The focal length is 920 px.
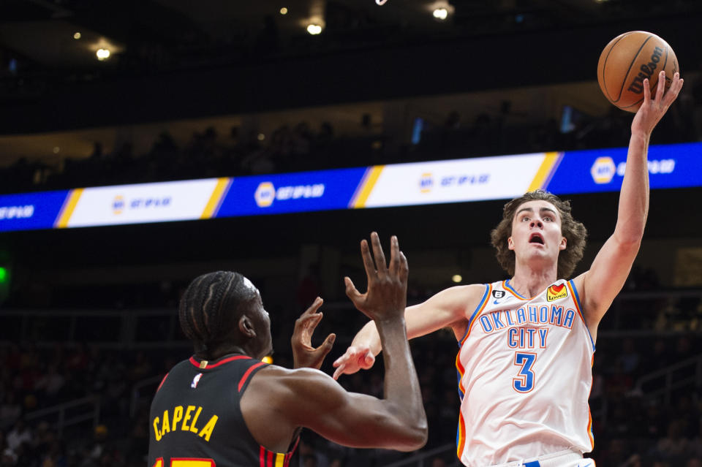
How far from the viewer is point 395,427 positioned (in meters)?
2.69

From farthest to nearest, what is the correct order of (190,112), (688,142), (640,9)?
(190,112) → (640,9) → (688,142)

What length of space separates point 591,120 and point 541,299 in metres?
12.5

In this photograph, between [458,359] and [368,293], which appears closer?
[368,293]

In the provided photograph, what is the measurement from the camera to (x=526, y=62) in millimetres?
18375

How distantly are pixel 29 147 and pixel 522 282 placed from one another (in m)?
24.1

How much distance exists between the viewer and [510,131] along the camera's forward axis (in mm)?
16562

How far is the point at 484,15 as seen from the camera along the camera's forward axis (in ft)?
62.4

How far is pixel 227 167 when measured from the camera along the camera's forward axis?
17672 millimetres

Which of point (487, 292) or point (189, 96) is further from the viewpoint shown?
point (189, 96)

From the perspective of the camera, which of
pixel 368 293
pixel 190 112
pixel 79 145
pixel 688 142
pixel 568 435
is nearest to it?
pixel 368 293

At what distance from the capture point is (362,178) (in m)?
16.3

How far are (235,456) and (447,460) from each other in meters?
10.5

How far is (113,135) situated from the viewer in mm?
25188

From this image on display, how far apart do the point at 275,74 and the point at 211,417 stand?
1890 centimetres

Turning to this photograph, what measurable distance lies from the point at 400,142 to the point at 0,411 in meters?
10.1

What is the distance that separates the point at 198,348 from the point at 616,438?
990 cm

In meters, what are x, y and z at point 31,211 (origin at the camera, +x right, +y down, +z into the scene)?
(-6.66, -0.46, 19.17)

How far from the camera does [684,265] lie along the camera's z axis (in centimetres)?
1986

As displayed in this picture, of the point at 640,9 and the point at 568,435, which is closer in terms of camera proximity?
the point at 568,435

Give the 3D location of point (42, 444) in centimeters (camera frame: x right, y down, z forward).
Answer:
(-507, 347, 1511)

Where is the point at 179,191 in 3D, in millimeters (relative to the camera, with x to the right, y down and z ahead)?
(-3309, -804, 17766)

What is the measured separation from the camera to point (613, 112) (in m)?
15.5
